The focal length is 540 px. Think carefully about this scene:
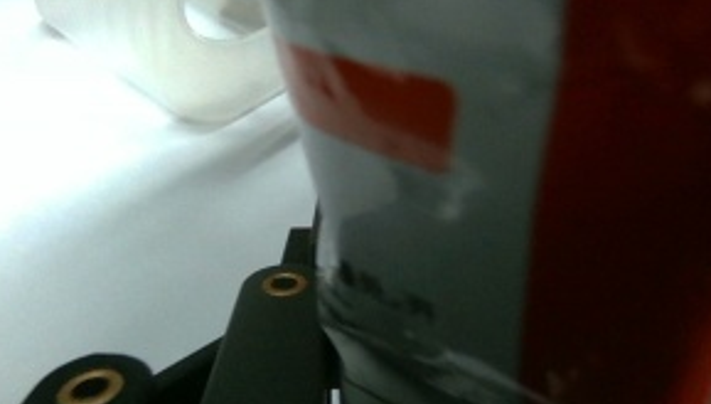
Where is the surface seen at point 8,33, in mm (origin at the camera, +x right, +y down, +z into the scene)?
(-172, -84, 264)

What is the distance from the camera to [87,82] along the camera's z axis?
251 mm

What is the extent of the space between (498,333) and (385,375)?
19 mm

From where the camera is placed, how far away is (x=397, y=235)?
0.212 ft

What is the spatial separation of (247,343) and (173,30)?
166mm

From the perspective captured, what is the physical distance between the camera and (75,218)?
0.656ft

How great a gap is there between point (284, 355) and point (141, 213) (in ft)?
0.51

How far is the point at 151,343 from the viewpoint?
17.5 centimetres

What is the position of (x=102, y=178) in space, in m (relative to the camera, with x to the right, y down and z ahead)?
(-0.101, -0.010, 0.216)

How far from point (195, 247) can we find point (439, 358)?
153 mm

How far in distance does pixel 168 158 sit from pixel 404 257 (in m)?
0.19

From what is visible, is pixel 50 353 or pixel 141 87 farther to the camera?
pixel 141 87

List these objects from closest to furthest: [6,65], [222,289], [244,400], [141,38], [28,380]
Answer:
[244,400] < [28,380] < [222,289] < [141,38] < [6,65]

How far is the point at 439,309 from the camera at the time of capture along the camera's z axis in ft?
0.21

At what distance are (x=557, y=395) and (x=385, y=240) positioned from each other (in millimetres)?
26

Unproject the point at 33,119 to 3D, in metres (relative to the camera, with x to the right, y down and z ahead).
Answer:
(-0.136, -0.035, 0.228)

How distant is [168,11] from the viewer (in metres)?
0.20

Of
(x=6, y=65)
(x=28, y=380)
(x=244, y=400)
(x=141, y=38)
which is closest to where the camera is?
(x=244, y=400)

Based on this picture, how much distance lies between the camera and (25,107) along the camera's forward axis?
23.2 cm

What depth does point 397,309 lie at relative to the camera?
0.07 metres

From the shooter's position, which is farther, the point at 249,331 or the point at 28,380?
the point at 28,380

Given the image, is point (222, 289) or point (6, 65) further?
point (6, 65)

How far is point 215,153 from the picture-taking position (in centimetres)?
23.9
